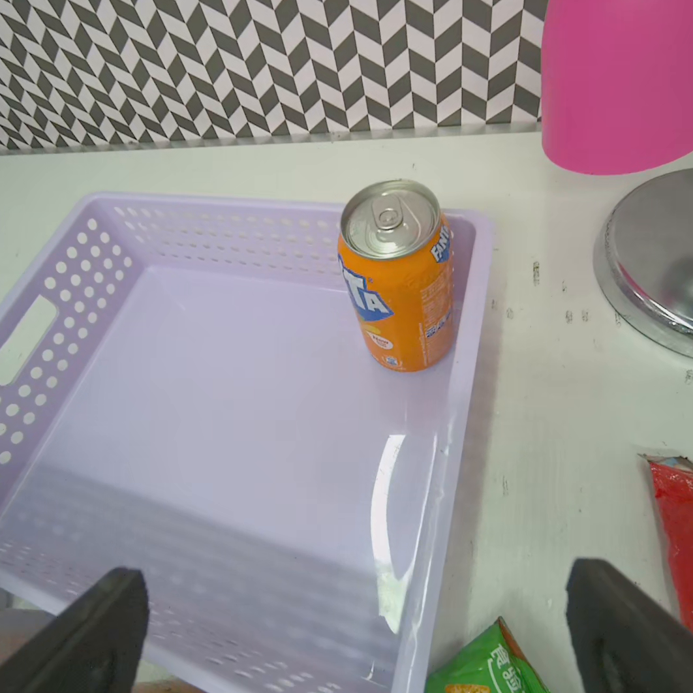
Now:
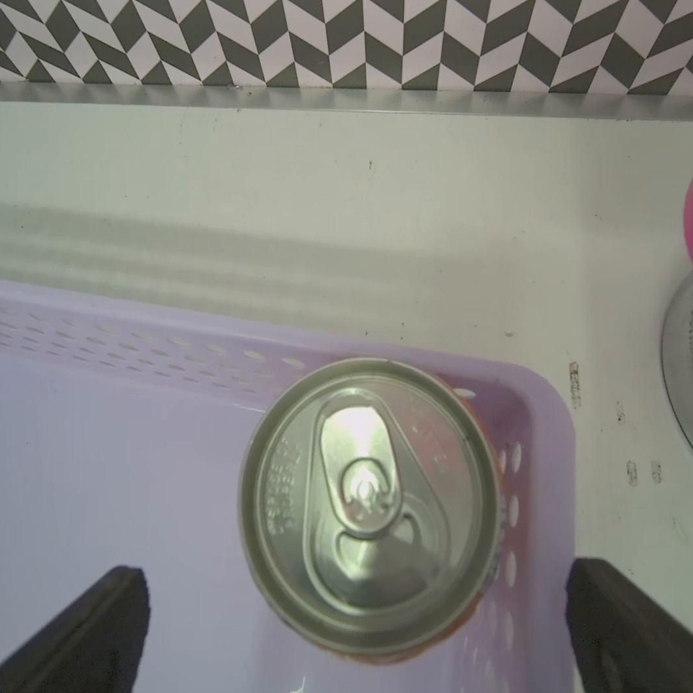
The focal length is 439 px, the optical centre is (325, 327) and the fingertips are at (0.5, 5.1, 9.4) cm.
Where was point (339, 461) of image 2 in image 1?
[379, 212]
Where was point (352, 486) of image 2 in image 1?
[382, 217]
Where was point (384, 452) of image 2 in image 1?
[396, 208]
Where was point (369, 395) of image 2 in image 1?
[391, 193]
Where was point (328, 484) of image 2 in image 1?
[374, 219]
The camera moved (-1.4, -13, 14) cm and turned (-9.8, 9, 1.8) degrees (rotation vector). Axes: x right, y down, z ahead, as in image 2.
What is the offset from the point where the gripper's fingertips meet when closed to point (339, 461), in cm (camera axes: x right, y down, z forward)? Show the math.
Match in image 1: (379, 212)
Lens distortion: small, but non-square pixels can throw off triangulation
Depth by eye ~ 9.6 cm
Right of the camera ~ 0.3 cm
Down from the camera ~ 2.7 cm
Offset = (right, down, depth) - fingertips = (0.3, 2.7, 9.6) - (0.5, 5.1, 9.4) = (-0.2, -2.4, 0.2) cm
Between the fingers? no
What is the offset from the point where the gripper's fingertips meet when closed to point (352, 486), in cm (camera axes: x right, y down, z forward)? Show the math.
Match in image 1: (382, 217)
Lens distortion: small, but non-square pixels can throw off triangulation
Depth by eye ~ 9.4 cm
Right of the camera ~ 0.6 cm
Down from the camera ~ 3.2 cm
Offset = (right, down, depth) - fingertips = (0.6, 3.2, 9.4) - (0.5, 5.1, 9.4) = (0.1, -1.9, 0.0) cm
Between the fingers? maybe
